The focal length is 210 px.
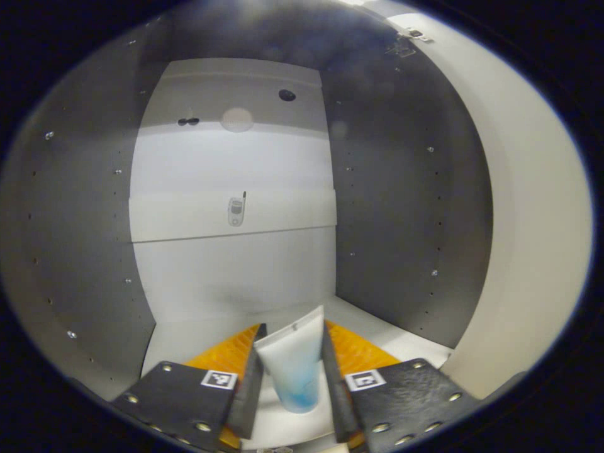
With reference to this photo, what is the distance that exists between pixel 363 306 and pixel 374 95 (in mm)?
423

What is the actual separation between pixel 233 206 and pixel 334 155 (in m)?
0.225

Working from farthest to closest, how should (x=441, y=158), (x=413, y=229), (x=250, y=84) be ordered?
(x=250, y=84) → (x=413, y=229) → (x=441, y=158)

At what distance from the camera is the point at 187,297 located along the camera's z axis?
272 mm

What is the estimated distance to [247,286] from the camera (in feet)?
1.045

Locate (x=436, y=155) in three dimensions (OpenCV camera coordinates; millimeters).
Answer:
(164, -97, 190)

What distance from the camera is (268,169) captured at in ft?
1.081

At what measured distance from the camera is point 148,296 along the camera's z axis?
0.787ft

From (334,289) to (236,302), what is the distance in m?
0.210

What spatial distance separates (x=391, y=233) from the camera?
0.276 meters

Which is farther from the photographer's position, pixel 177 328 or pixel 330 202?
pixel 330 202

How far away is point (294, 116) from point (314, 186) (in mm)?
173

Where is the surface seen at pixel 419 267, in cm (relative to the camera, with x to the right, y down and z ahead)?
(15.9, 6.2, 23.1)

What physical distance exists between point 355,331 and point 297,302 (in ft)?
0.454

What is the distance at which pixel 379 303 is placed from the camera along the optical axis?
0.300 meters

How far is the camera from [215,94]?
28.0cm

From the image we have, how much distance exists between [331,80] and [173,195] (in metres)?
0.421

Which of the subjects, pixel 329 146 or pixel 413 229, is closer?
pixel 413 229

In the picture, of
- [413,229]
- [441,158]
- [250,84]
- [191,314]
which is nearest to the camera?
[441,158]

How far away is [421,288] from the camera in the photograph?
0.227 m

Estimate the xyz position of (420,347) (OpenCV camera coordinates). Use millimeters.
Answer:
(167, 187, 192)

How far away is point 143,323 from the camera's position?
0.644ft
